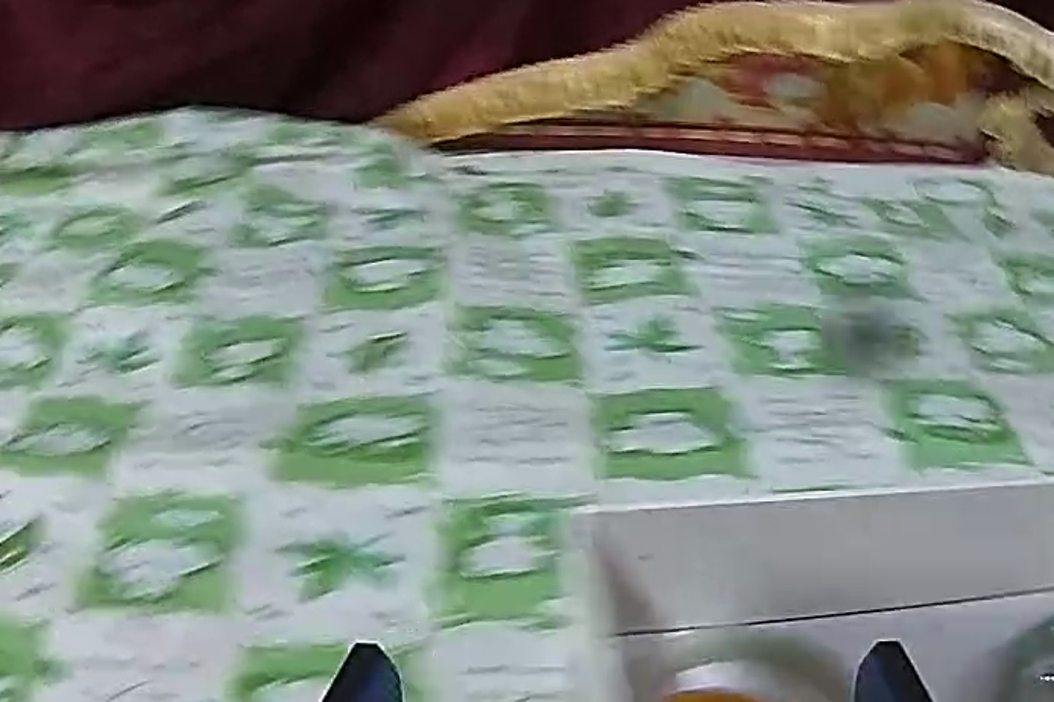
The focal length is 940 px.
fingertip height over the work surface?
0.072 metres.
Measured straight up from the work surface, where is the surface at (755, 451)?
0.000 metres.
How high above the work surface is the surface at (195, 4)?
0.084 metres.
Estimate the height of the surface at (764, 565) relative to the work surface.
0.021 metres.
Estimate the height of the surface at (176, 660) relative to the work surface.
0.000 metres.
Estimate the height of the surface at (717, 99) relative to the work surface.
0.018 metres.
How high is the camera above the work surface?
0.183 metres.
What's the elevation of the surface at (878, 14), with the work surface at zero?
0.081 metres.
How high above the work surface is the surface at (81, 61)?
0.066 metres.
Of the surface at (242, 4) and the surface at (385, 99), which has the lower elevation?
The surface at (385, 99).
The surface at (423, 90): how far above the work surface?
0.026 metres.
